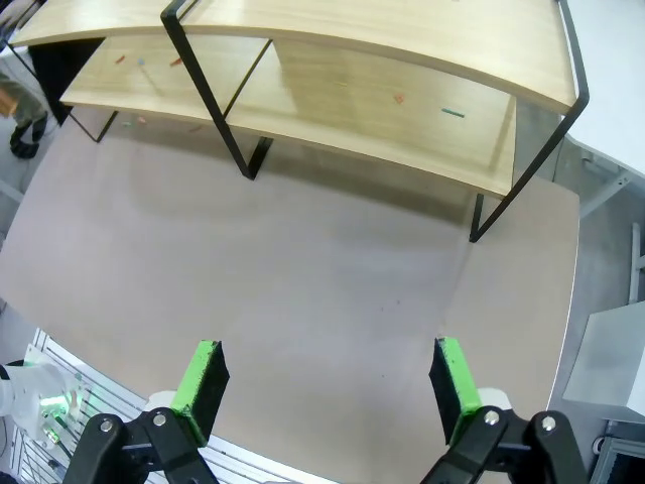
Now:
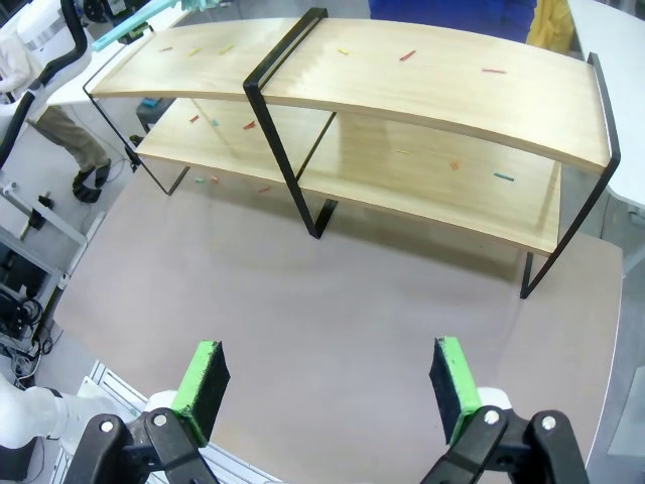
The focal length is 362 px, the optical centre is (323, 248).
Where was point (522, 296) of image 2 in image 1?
[472, 240]
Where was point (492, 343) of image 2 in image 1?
[440, 289]
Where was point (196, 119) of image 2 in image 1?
[121, 60]
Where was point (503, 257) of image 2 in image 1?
[451, 198]
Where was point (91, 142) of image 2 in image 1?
[26, 96]
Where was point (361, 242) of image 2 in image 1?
[298, 182]
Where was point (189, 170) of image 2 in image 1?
[118, 115]
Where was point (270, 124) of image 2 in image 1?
[191, 56]
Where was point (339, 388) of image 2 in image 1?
[279, 340]
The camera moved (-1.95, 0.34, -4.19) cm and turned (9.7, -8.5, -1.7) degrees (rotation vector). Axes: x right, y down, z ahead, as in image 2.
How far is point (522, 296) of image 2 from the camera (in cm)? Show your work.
Match in image 1: (472, 240)
Lens distortion: too large to triangulate
Estimated depth ≈ 54.8 cm
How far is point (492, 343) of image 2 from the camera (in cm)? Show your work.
Match in image 1: (440, 289)
Lens distortion: too large to triangulate
Estimated depth ≈ 53.2 cm
